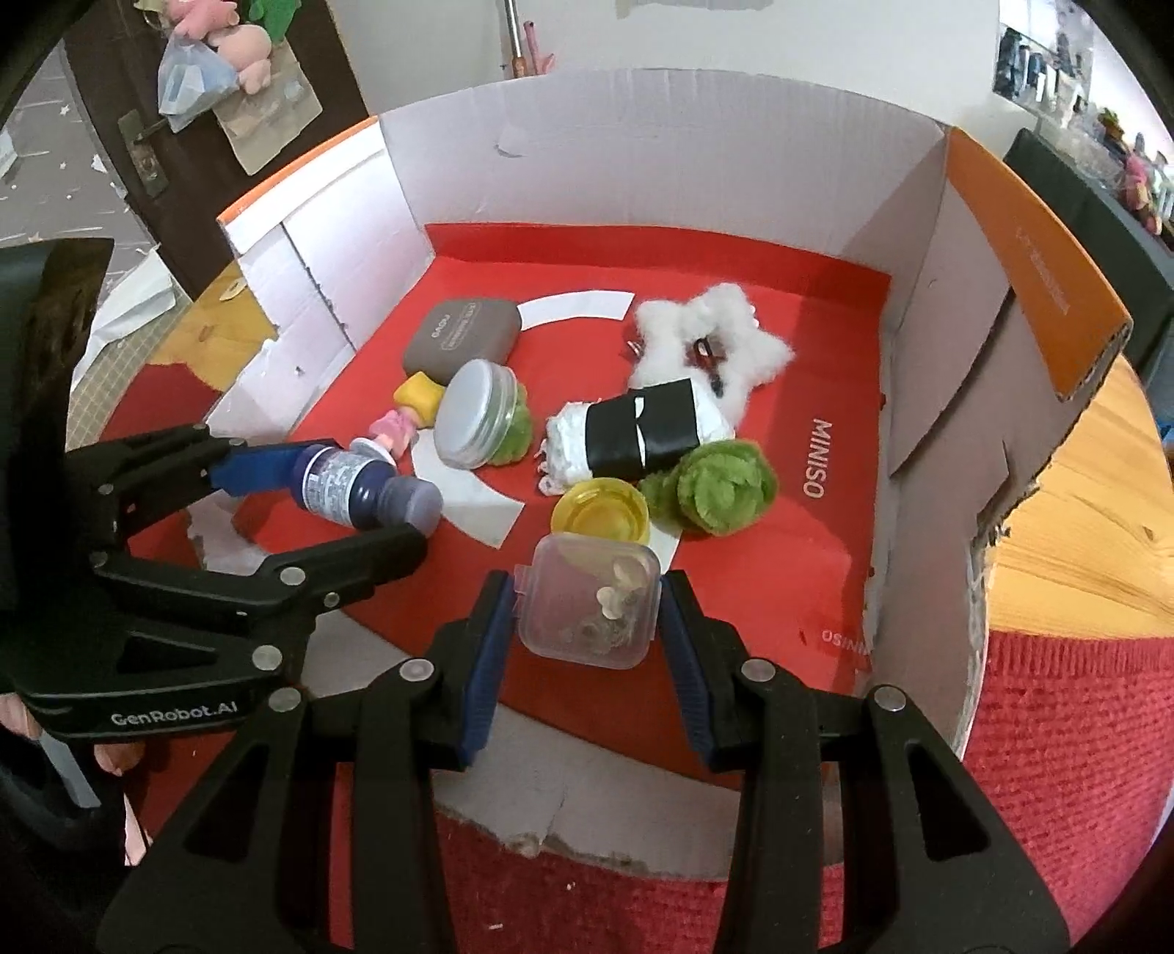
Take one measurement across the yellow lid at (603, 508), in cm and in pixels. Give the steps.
Actual span ≈ 2.7 cm
Opposite edges: (558, 502), (648, 514)
Span in the image = sqrt((648 - 558)^2 + (514 - 502)^2) = 91 px
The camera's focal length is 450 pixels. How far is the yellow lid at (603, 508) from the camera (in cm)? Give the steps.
Distance from the camera = focal length * actual span / span in the image = 450 * 2.7 / 91 = 13.4 cm
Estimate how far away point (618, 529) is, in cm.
13.3
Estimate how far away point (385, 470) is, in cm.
14.5
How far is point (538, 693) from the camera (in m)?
0.120
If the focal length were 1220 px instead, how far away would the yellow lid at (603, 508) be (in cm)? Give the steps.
Distance from the camera = focal length * actual span / span in the image = 1220 * 2.7 / 91 = 36.2 cm
